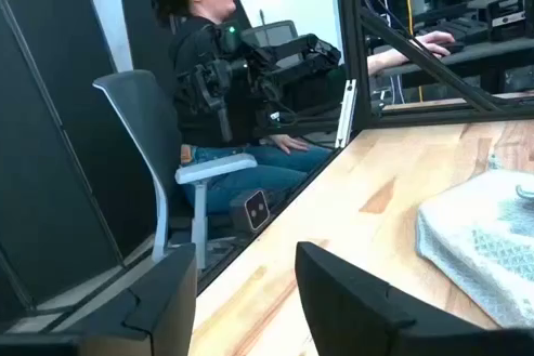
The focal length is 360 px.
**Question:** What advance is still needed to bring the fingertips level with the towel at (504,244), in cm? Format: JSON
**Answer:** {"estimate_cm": 17.3}

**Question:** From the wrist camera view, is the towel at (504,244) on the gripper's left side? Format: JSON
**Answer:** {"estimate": false}

